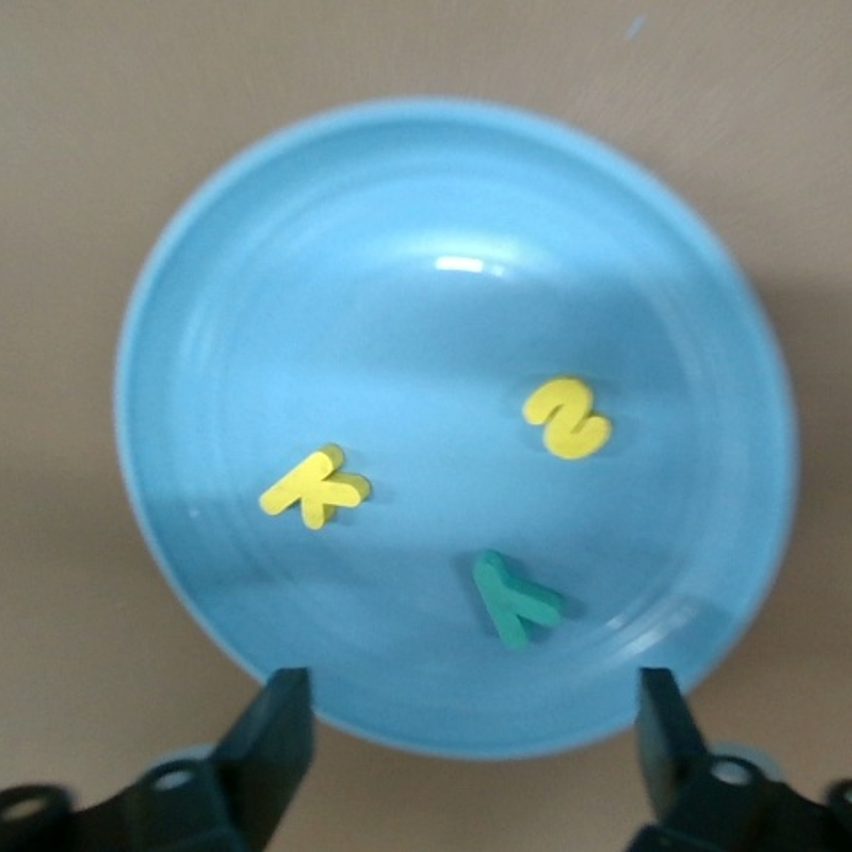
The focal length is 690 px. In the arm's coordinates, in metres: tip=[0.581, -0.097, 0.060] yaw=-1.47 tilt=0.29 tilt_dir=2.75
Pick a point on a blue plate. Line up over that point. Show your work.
Blue plate: at (373, 284)
Going straight down, the gripper lands at: (512, 562)
Offset right in the picture ~ -0.038 m
Offset up in the picture ~ 0.088 m
Picture right, in the arm's axes = (cos(yaw), sin(yaw)) = (cos(-1.47), sin(-1.47)) = (0.101, -0.995)
Picture up, in the arm's axes = (-sin(yaw), cos(yaw)) = (0.995, 0.101)
Move = offset right * picture right + offset up * picture up = -0.038 * (0.101, -0.995) + 0.088 * (0.995, 0.101) = (0.084, 0.047) m
New position = tip + move = (0.581, -0.097) + (0.084, 0.047) = (0.665, -0.050) m
Length of the move = sqrt(0.084**2 + 0.047**2) = 0.096 m
Lined up already (within 0.02 m)? 0.096 >= 0.02, so no
